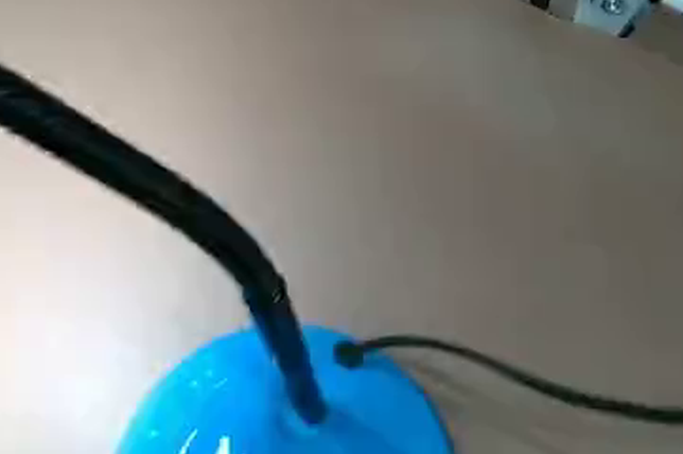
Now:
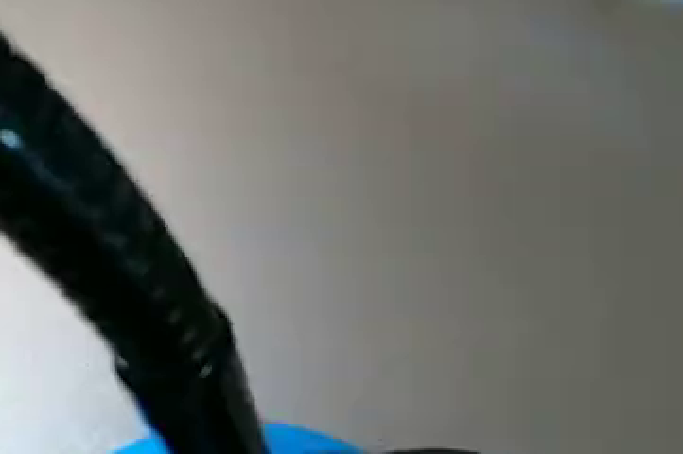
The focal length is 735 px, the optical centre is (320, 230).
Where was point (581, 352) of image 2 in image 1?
[497, 277]
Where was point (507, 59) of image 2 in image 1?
[461, 68]
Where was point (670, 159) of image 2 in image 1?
[568, 145]
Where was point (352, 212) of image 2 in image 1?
[350, 183]
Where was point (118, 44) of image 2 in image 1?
[175, 53]
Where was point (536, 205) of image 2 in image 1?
[475, 178]
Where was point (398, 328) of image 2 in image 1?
[380, 262]
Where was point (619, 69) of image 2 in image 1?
[540, 76]
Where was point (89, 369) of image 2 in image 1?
[178, 292]
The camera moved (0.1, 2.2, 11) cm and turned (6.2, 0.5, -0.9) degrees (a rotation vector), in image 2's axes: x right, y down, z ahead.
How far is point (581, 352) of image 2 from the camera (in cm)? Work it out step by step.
Match in image 1: (497, 277)
Lens distortion: small
With the camera's turn undone = (497, 277) rotated by (-6.2, -0.5, 0.9) degrees = (491, 360)
Parallax in x = 491 - 581 = -90 px
Pixels from centre = 491 - 320 = 171 px
Depth = (focal length * move right - pixels from centre * move ahead) / parallax = (735 * 0.1 - 171 * 11) / (-90) = (73.5 - 1881) / (-90) = -1807.5 / (-90) = 20.1 cm
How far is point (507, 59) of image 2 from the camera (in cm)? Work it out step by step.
Match in image 1: (461, 68)
Lens distortion: small
With the camera's turn undone = (461, 68) rotated by (-6.2, -0.5, 0.9) degrees = (454, 152)
Parallax in y = 152 - 59 = 93 px
Pixels from centre = 152 - 230 = -78 px
Depth = (focal length * move down - pixels from centre * move ahead) / parallax = (735 * 2.2 - (-78) * 11) / 93 = (1617 - (-858)) / 93 = 2475 / 93 = 26.6 cm
